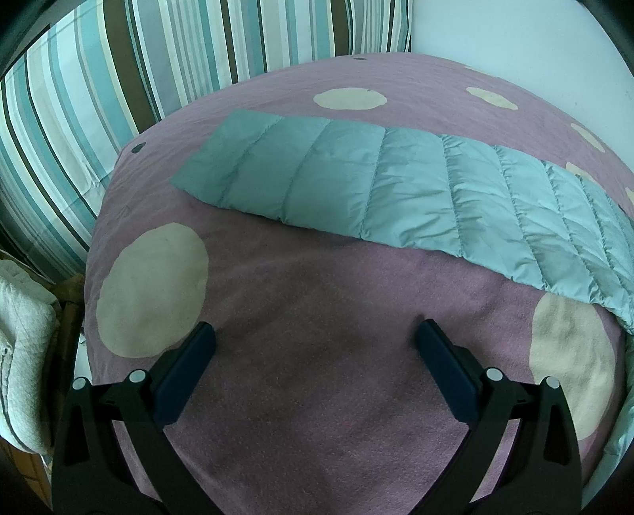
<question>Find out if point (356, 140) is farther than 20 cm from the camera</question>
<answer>no</answer>
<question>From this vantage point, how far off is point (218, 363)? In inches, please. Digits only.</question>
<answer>3.8</answer>
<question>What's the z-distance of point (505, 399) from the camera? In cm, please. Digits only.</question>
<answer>4.7</answer>
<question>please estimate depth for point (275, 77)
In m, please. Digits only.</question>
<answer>0.395</answer>
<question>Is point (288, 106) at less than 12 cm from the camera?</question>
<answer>no</answer>
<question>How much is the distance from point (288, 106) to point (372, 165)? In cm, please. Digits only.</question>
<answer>19.8</answer>
